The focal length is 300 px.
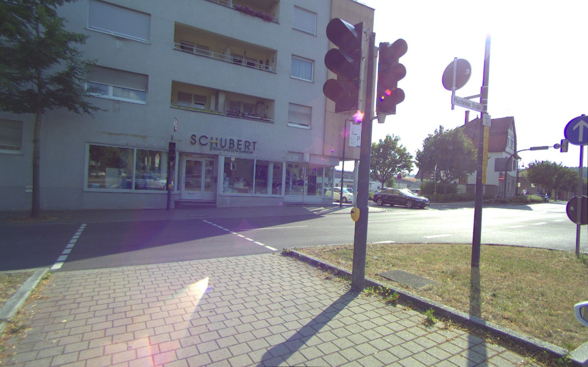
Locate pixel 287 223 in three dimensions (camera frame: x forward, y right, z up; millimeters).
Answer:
(11115, -338, -1351)

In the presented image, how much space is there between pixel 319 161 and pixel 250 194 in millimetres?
5110

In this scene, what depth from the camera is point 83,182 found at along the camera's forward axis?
524 inches

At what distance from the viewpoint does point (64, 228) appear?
9020 millimetres

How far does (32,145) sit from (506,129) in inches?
2080

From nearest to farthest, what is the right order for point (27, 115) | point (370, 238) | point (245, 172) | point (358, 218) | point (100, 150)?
1. point (358, 218)
2. point (370, 238)
3. point (27, 115)
4. point (100, 150)
5. point (245, 172)

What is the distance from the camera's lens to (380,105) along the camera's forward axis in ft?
13.1

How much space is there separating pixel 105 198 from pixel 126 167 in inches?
63.9

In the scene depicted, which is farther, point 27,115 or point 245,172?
point 245,172

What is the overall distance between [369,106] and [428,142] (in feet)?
119

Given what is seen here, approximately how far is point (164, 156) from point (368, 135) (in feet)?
43.5

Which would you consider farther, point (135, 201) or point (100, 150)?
point (100, 150)

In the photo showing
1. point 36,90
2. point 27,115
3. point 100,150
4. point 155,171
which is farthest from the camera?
point 100,150

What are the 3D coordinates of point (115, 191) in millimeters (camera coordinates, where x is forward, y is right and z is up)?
(13898, -8310, -253)

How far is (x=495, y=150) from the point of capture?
42.5 metres

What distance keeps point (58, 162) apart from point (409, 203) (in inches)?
857

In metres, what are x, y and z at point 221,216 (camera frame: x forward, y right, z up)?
(13.07, -3.23, -1.30)

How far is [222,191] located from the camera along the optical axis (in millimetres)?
16211

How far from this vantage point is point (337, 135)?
63.3ft

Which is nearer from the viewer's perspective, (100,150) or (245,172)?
(100,150)

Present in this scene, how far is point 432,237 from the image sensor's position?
8900 mm

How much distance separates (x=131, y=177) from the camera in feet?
46.4

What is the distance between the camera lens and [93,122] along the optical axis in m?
13.4
